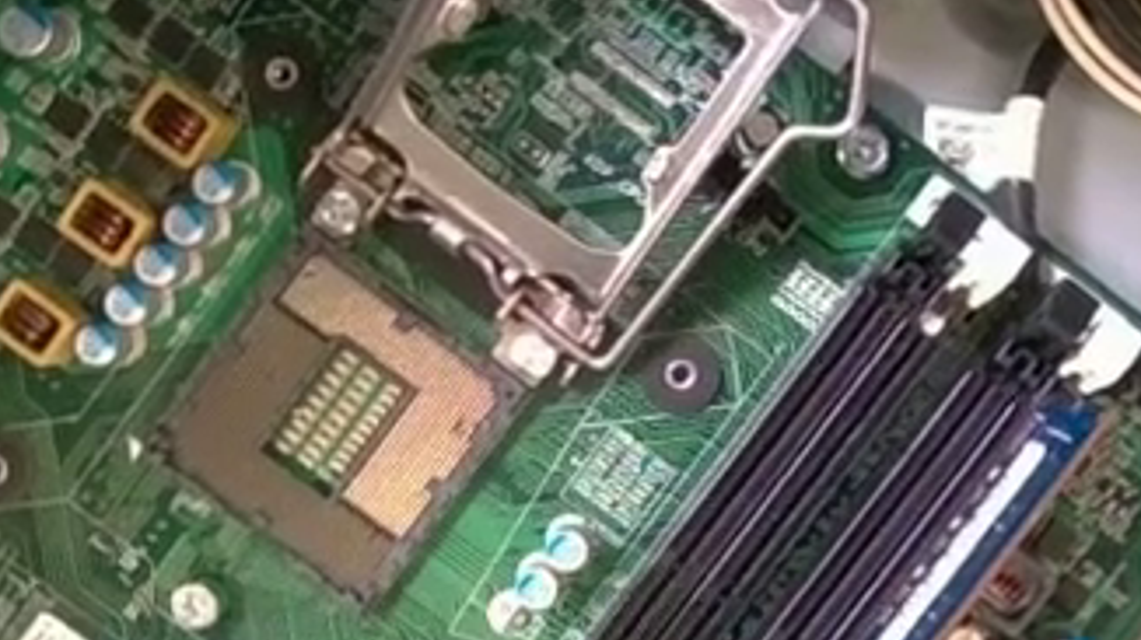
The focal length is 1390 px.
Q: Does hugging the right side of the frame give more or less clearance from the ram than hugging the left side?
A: less
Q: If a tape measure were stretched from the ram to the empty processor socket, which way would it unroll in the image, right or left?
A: left
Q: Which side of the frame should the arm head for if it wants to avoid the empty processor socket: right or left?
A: right
